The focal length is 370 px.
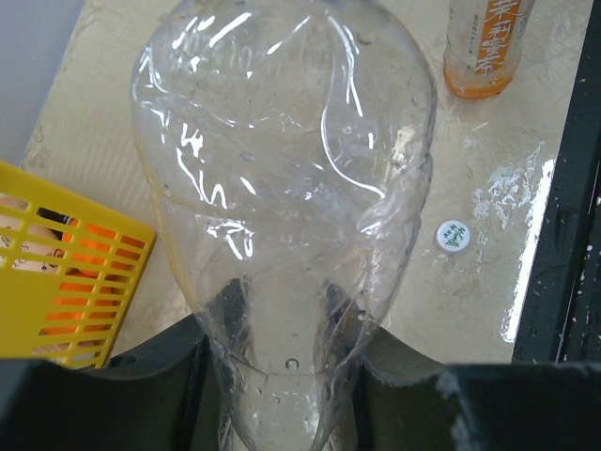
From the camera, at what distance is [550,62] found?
0.344 meters

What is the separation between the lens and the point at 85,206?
33.6cm

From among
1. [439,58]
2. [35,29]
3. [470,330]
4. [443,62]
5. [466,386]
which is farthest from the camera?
[35,29]

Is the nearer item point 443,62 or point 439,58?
point 443,62

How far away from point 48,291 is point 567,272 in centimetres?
45.4

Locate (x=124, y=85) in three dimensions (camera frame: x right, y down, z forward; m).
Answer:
(-0.262, -0.205, 0.522)

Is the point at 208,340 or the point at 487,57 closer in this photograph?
the point at 208,340

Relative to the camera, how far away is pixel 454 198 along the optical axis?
347mm

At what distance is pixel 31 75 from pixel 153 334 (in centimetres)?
45.3

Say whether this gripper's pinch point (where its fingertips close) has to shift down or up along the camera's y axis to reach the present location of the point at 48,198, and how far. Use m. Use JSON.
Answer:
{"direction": "up", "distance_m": 0.049}

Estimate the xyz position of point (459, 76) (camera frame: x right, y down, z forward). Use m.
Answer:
(0.137, -0.136, 0.325)

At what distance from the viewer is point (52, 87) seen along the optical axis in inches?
22.65

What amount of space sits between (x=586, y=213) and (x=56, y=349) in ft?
1.656

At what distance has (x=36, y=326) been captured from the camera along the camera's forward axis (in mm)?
325

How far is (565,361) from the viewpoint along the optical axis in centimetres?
29.3

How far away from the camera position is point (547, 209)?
320 mm

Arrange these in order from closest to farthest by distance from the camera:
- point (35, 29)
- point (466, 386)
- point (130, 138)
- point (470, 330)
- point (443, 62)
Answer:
1. point (466, 386)
2. point (470, 330)
3. point (443, 62)
4. point (130, 138)
5. point (35, 29)

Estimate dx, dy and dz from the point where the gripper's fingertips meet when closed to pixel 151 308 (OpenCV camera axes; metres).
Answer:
(-0.175, 0.070, 0.282)

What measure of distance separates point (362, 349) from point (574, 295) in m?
0.305

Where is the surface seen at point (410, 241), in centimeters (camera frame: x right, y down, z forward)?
(10.0, 1.2, 35.0)

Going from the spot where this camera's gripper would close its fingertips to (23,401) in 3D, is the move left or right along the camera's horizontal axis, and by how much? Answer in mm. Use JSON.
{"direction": "left", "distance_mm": 18}

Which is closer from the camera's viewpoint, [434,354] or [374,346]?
[374,346]

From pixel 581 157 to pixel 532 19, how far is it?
0.492 ft

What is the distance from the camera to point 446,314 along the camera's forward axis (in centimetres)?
32.9

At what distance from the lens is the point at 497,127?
0.348 meters

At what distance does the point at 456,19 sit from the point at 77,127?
0.525 meters

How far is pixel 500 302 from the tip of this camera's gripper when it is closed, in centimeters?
24.8
